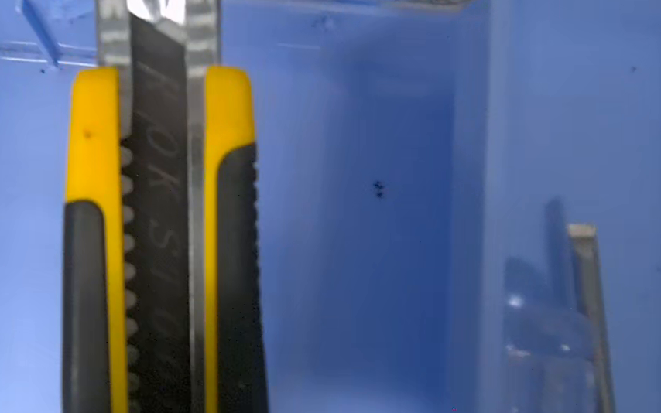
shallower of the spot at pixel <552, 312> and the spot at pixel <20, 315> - the spot at pixel <552, 312>
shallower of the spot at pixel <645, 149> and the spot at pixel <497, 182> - the spot at pixel <497, 182>
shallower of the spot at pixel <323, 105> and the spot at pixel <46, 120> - the spot at pixel <323, 105>
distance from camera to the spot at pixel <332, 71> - 16.6 centimetres
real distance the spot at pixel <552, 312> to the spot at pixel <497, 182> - 3.3 centimetres
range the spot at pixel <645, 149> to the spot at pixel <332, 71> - 7.9 centimetres
